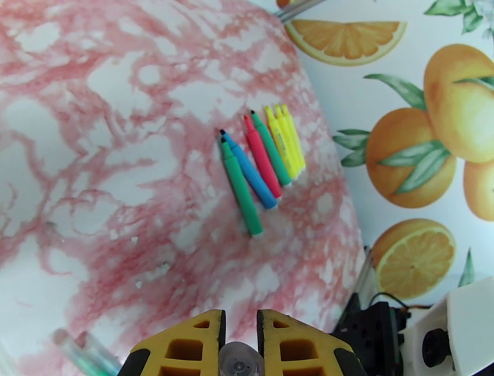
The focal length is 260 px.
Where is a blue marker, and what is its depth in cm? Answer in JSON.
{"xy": [252, 177], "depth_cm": 32.1}
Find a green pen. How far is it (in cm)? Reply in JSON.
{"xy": [237, 180], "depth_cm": 30.1}
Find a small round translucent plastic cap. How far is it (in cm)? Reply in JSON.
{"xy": [239, 359], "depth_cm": 6.4}
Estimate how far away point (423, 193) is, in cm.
56.9
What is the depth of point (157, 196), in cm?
22.9
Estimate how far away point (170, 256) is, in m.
0.22
